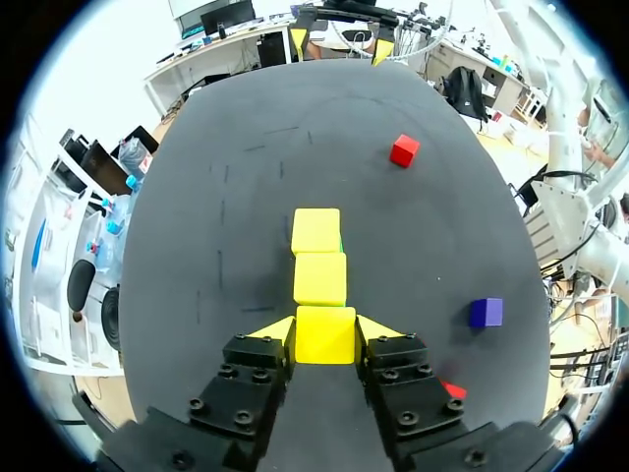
How far away does the point at (450, 319) sit from the point where this was shot?
A: 0.185 m
B: 0.111 m
C: 0.066 m
D: 0.310 m
A
How far off is the point at (210, 213) from whoever took this picture?
A: 0.402 m
B: 0.246 m
B
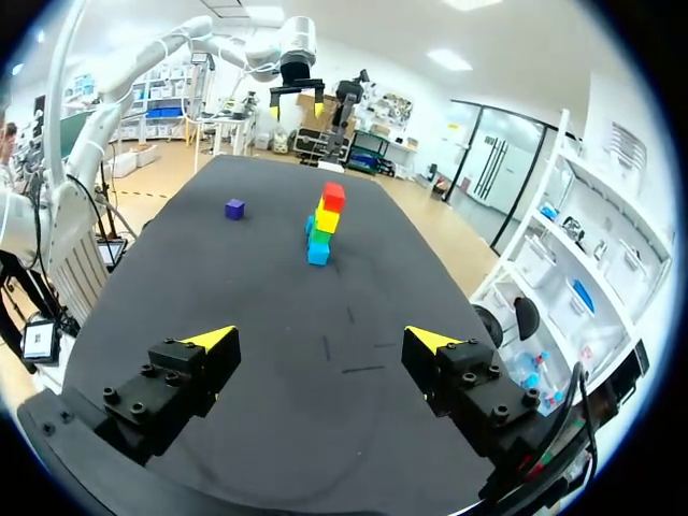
How far away does the point at (177, 297) sit from the point where this was shot?
A: 0.025 m
B: 0.118 m
C: 0.258 m
D: 0.054 m
C
How far off is the point at (276, 156) from whoever took this picture?
A: 3.649 m
B: 6.440 m
C: 11.367 m
A
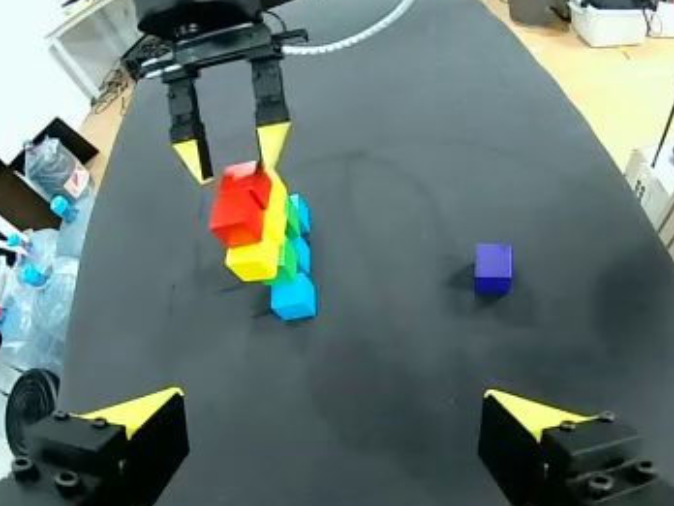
How far away does the point at (254, 481) sit from the point where this was shot?
A: 0.301 m
B: 0.191 m
C: 0.122 m
A
How far off is the point at (76, 49) from whoever took this picture?
A: 4.787 m
B: 9.603 m
C: 2.386 m
C
